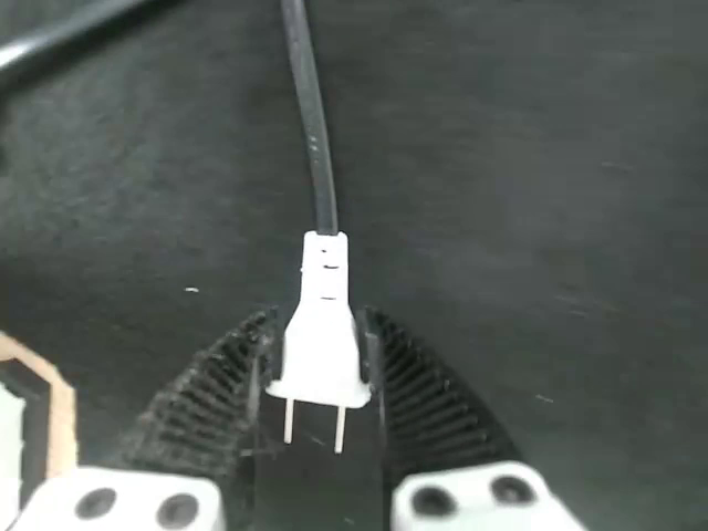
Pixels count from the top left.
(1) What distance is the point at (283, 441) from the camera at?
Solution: The camera is separated from the point at (283, 441) by 0.149 meters.
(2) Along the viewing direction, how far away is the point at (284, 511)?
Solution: From where the picture was taken, the point at (284, 511) is about 0.159 meters away.
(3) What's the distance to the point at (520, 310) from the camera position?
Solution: The picture puts the point at (520, 310) at a depth of 0.133 meters.
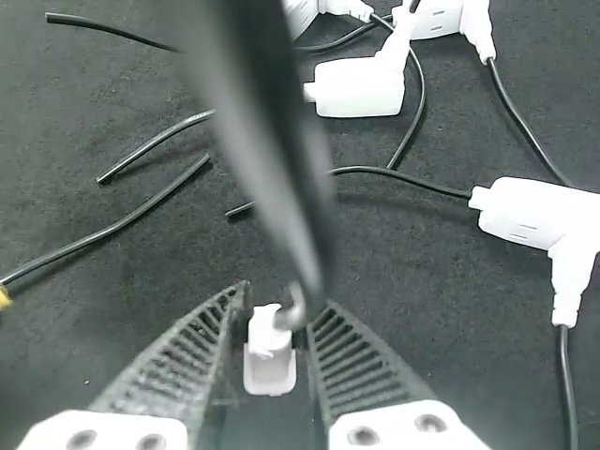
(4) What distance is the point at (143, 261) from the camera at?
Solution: The camera is separated from the point at (143, 261) by 0.211 meters.
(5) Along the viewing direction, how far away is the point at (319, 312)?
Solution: From where the picture was taken, the point at (319, 312) is about 0.104 meters away.
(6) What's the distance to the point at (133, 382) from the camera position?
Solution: The picture puts the point at (133, 382) at a depth of 0.084 meters.
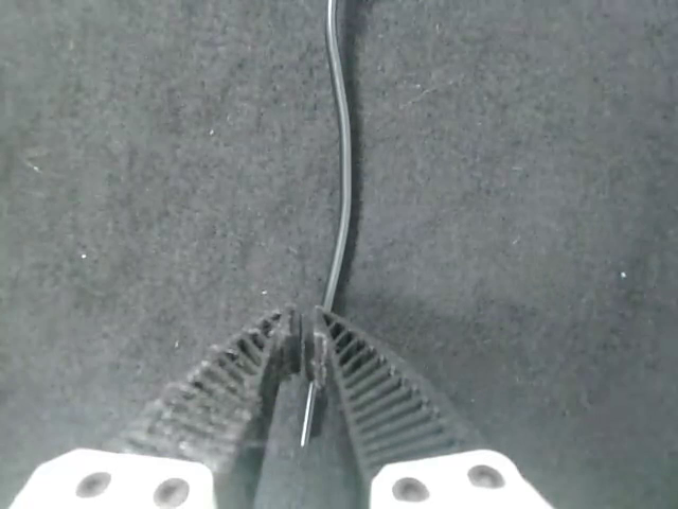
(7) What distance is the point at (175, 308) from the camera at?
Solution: The camera is separated from the point at (175, 308) by 0.138 meters.
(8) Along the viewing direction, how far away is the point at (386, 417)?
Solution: From where the picture was taken, the point at (386, 417) is about 0.089 meters away.
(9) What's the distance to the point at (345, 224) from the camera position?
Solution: The picture puts the point at (345, 224) at a depth of 0.138 meters.
